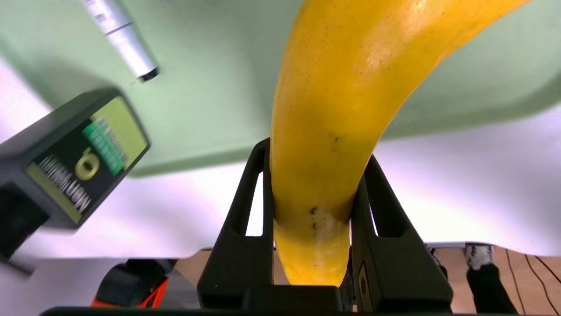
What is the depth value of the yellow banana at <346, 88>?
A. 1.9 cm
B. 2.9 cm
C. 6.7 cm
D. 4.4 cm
C. 6.7 cm
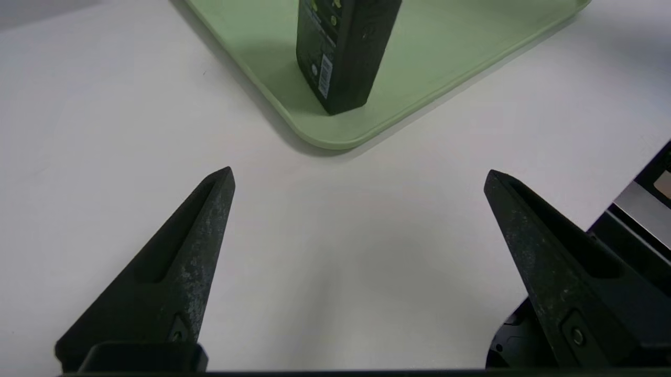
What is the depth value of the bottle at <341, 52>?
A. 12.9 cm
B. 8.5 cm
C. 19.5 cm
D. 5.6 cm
C. 19.5 cm
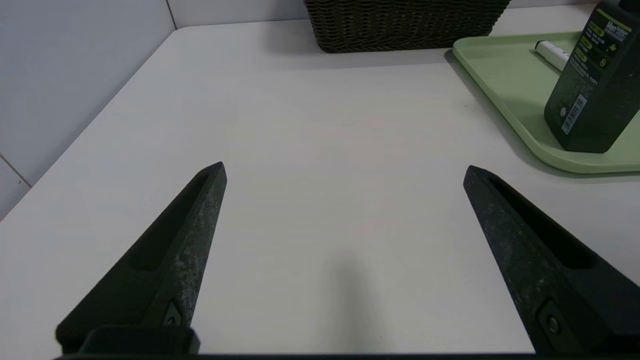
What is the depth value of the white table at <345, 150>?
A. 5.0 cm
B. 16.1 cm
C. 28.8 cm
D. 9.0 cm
C. 28.8 cm
